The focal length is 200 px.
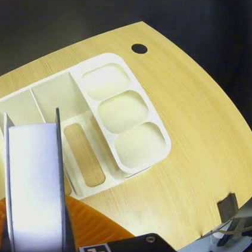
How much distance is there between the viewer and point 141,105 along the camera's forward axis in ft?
1.128

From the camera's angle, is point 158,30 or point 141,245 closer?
point 141,245

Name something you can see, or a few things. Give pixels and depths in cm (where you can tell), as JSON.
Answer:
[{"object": "book", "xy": [34, 199], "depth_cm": 9.6}, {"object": "shelf", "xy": [64, 133]}]

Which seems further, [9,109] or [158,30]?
[158,30]

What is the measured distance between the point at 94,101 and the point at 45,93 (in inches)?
4.08

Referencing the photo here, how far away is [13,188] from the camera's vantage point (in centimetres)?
9.3

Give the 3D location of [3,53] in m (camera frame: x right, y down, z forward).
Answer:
(-0.325, -0.244, 0.426)

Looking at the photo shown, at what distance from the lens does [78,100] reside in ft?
1.325

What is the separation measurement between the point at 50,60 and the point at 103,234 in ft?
1.973

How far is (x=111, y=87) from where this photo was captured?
1.133ft

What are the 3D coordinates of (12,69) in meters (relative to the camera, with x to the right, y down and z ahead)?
(-0.350, -0.214, 0.510)

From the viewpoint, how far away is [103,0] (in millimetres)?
454

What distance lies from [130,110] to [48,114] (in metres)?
0.189

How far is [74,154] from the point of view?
17.28 inches

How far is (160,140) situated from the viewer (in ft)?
1.078

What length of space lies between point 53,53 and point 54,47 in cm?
3.5

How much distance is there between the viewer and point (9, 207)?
0.289 ft

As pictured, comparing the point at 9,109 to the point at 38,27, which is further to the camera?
the point at 38,27
